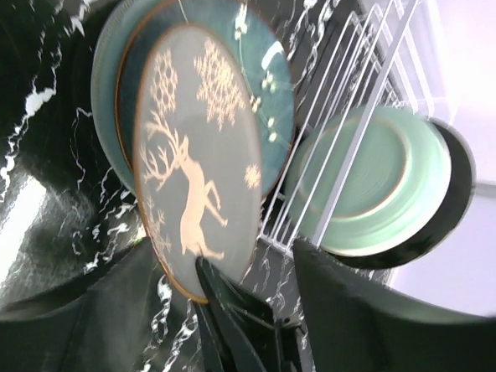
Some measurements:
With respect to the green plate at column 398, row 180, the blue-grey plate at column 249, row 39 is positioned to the left in the frame.
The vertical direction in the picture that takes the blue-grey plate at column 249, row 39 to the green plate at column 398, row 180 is down.
